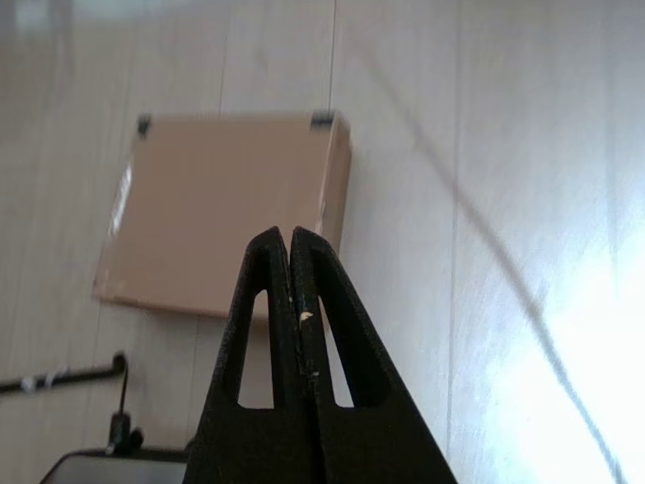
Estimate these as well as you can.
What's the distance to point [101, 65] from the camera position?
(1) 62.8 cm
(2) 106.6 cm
(2)
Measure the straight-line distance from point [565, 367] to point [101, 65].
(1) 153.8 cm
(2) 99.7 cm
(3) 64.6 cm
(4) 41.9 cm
(2)
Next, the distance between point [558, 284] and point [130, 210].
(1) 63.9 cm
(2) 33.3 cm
(1)
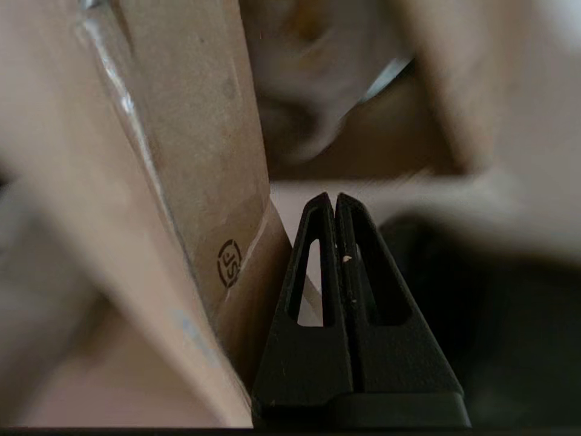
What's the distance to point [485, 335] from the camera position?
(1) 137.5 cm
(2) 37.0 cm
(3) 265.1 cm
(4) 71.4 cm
(2)
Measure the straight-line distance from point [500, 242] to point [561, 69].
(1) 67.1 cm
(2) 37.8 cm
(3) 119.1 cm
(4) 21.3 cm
(4)
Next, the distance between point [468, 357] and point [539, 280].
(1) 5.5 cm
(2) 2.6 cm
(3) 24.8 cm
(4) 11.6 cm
(4)
